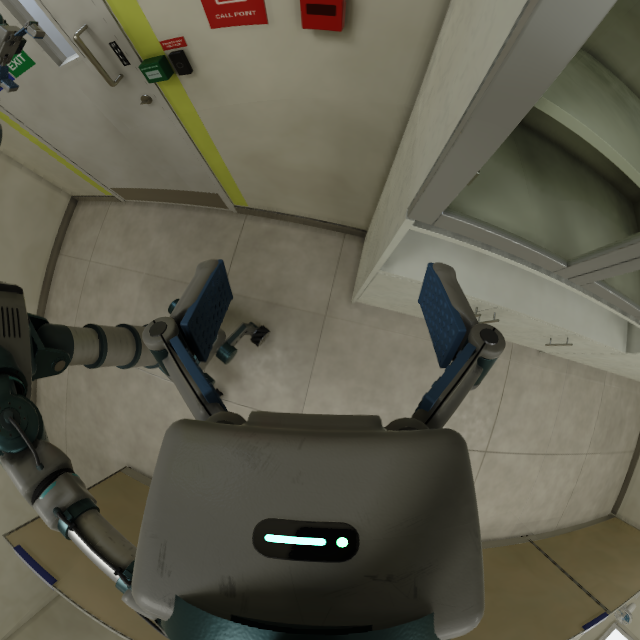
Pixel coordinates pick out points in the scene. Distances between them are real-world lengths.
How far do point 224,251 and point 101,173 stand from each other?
97.9 cm

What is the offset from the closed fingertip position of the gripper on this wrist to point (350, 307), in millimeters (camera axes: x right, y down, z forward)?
(164, -48, 1397)

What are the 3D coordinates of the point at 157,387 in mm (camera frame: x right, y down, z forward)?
(-1004, 417, 1513)

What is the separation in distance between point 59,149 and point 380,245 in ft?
5.785

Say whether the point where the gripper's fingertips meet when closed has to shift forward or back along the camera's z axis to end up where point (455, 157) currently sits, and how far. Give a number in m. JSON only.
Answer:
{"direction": "forward", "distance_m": 0.133}

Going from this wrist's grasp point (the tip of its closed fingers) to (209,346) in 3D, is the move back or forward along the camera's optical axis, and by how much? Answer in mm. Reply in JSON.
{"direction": "back", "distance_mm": 19}

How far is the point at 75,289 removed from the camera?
157.9 centimetres

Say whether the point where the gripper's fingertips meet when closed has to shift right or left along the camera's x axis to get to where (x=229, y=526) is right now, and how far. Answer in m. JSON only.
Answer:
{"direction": "left", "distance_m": 0.019}

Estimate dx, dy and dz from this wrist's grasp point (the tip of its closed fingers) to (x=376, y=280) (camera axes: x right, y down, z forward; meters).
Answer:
(0.188, -0.113, 0.799)

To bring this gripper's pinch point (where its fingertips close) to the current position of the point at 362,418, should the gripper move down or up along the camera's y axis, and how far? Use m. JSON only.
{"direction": "down", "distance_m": 0.043}

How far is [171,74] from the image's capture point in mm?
513

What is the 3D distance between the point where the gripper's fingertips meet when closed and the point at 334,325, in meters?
1.394

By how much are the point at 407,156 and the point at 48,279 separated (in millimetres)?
2647

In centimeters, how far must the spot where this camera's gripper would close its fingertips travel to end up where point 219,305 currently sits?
5.2

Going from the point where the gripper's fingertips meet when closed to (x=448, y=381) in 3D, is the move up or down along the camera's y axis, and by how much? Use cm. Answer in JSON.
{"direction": "down", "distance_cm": 3.9}

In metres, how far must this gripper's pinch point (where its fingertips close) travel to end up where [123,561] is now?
0.367

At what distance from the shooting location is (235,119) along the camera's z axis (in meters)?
0.753

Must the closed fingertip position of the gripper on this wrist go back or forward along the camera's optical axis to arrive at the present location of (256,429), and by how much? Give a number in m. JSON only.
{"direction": "back", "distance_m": 0.078}

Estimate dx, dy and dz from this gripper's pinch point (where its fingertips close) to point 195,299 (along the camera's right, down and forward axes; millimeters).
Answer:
(-53, 12, -28)

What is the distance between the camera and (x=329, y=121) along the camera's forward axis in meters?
0.710
